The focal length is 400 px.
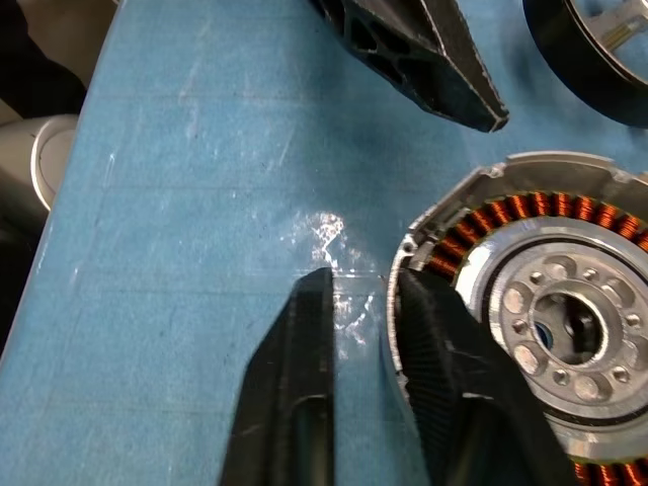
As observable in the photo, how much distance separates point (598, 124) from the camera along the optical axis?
0.508ft

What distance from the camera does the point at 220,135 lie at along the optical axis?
16.0cm

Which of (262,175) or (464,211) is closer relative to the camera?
(464,211)

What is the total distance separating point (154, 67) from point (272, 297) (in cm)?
12.0

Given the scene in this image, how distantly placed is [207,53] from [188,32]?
0.016 metres

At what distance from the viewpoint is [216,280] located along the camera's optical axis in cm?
13.7

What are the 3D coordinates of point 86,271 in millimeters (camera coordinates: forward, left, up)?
(140, 82, -9)

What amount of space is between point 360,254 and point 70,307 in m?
0.100

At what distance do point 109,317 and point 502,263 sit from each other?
0.125 metres

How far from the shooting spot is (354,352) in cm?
12.4

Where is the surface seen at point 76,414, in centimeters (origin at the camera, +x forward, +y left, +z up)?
(12.3, 7.5, -5.2)

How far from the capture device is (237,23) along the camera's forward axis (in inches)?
7.18

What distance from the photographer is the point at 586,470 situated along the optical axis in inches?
3.65

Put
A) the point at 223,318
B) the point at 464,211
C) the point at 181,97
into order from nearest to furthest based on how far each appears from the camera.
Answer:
the point at 464,211 < the point at 223,318 < the point at 181,97

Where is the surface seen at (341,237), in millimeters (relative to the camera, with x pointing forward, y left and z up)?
(140, -8, 3)

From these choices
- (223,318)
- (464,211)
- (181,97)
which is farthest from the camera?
(181,97)

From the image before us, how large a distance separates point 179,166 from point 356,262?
7.9 cm

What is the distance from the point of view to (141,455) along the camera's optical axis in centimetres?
11.8

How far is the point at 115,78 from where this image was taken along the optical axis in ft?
0.571

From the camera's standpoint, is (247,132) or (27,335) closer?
(27,335)

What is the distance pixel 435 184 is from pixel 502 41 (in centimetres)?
7.8

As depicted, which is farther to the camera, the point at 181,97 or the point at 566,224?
the point at 181,97

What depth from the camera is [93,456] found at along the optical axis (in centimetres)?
11.9
